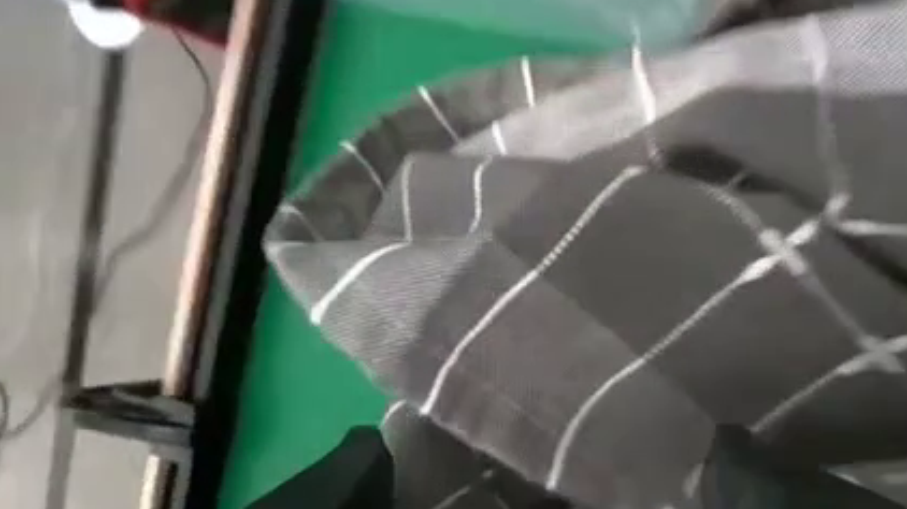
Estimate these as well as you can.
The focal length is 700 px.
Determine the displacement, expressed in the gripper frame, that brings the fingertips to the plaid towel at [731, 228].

From the current fingertip position, the plaid towel at [731, 228] is reached by moving 3.8 centimeters right, 3.0 centimeters up and 3.5 centimeters forward.

